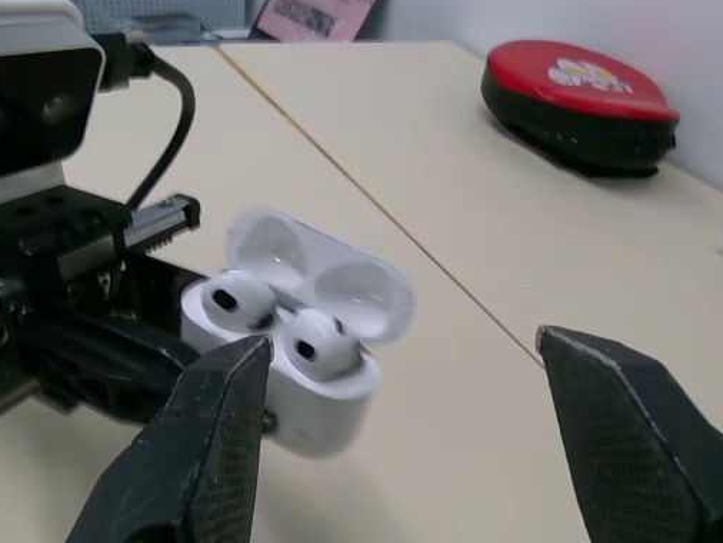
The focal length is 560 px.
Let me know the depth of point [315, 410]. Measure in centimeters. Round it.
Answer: Around 13 centimetres.
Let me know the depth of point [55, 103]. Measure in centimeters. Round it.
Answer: Around 14 centimetres.
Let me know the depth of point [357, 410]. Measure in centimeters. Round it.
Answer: Around 14 centimetres.
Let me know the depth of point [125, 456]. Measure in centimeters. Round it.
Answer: Around 7 centimetres.
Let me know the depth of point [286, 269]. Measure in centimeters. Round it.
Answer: Around 16 centimetres.
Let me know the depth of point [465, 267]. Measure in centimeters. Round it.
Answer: Around 40 centimetres.
